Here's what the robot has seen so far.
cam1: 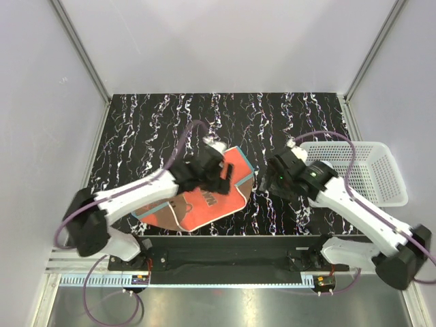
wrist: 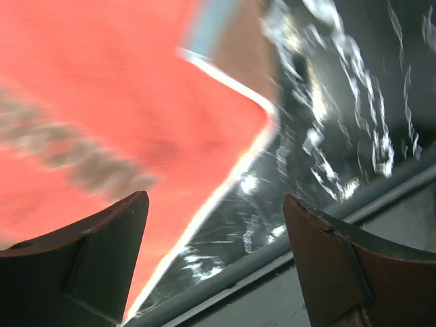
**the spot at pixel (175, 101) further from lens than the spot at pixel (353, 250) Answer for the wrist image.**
yes

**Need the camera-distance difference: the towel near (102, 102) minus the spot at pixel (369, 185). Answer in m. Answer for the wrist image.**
-0.075

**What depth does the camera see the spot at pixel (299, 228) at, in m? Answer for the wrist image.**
0.123

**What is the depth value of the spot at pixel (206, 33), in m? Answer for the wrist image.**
0.202

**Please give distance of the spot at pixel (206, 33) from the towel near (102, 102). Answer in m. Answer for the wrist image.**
0.095

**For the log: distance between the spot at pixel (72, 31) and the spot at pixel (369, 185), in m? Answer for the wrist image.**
0.299

